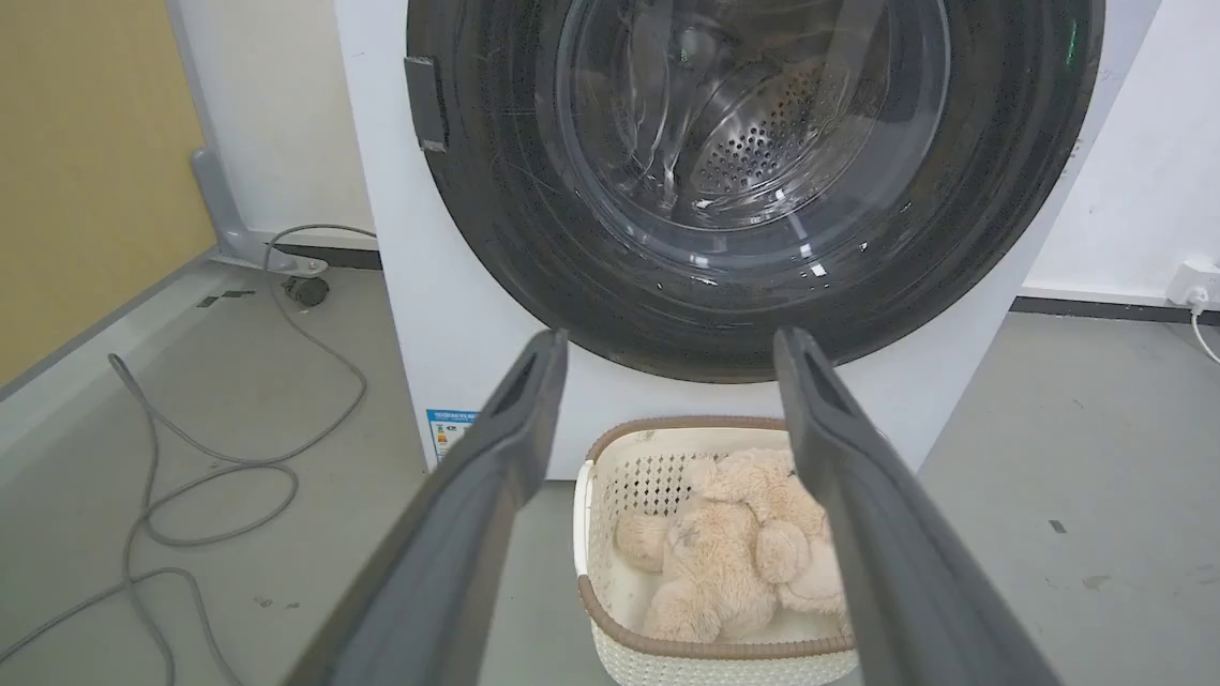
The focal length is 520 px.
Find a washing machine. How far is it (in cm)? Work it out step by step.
Pixel: (716, 141)
Edge pixels: (373, 210), (1057, 210)
Size in pixels = 1057 − 373 = 684 px
Physical size ≈ 61.6 cm
Depth = focal length × physical size ÷ size in pixels = 520 × 61.6 ÷ 684 = 46.8 cm
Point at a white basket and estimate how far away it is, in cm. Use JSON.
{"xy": [793, 657], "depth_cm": 41.1}
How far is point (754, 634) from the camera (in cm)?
50.9
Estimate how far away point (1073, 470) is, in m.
0.802
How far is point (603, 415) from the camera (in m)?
0.594
